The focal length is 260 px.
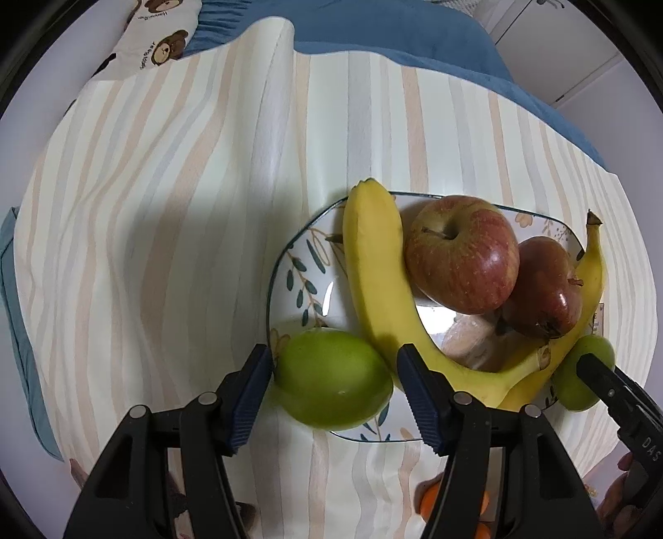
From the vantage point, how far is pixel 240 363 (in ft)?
0.43

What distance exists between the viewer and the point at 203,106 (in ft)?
0.43

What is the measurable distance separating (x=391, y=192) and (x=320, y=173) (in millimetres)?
45

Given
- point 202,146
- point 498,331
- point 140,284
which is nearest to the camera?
point 140,284

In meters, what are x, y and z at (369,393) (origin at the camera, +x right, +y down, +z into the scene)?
(0.017, 0.054, 0.114)

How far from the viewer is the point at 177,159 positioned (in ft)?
0.41

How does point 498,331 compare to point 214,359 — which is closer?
point 214,359

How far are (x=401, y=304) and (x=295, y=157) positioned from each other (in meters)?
0.10

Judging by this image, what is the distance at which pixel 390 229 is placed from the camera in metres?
0.12

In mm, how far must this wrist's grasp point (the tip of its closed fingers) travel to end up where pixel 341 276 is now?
45

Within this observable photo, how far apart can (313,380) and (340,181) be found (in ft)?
0.38

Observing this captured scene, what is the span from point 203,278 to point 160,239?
34mm

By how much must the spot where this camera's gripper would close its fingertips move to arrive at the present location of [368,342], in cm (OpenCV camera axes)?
(1.9, -0.2, 0.1)

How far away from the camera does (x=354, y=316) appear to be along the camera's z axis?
154mm

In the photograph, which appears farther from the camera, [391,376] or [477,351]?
[477,351]

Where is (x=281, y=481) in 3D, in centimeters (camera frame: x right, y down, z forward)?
(-3.4, 12.9, 12.4)

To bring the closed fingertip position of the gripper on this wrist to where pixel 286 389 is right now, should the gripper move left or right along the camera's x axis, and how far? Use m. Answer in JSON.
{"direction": "left", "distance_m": 0.023}

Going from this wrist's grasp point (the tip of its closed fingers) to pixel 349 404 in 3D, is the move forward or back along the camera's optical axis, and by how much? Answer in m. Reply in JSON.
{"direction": "back", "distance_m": 0.020}

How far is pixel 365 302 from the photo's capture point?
0.13 metres

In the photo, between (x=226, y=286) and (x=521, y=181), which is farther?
(x=521, y=181)

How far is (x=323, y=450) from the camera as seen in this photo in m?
0.13

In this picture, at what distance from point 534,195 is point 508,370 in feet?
0.48

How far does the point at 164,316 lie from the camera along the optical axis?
0.362 ft

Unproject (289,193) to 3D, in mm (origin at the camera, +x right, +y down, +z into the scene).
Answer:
(-25, -48, 133)

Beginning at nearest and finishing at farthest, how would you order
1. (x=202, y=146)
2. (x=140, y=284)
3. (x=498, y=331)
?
(x=140, y=284) → (x=202, y=146) → (x=498, y=331)

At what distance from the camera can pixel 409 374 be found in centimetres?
9.7

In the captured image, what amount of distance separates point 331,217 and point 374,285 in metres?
0.05
